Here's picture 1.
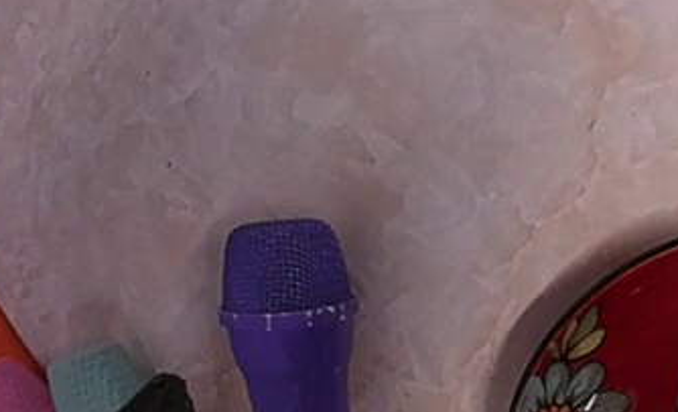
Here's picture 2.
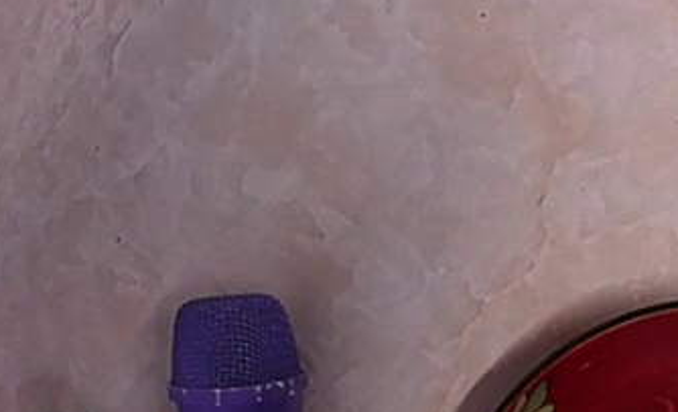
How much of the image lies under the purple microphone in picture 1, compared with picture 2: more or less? more
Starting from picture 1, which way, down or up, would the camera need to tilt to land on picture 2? up
